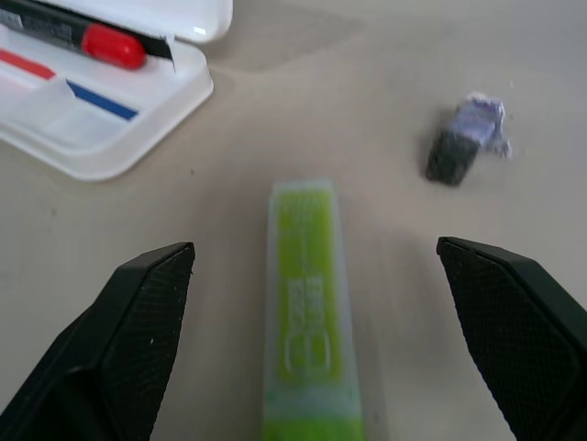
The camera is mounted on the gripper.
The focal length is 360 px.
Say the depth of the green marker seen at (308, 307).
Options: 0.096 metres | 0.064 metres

0.096 metres

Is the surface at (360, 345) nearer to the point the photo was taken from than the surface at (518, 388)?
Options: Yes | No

No

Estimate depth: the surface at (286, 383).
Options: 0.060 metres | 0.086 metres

0.086 metres

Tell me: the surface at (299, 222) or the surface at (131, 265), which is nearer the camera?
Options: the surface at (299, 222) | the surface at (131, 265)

the surface at (131, 265)

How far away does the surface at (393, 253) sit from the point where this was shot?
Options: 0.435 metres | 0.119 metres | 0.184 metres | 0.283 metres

0.119 metres

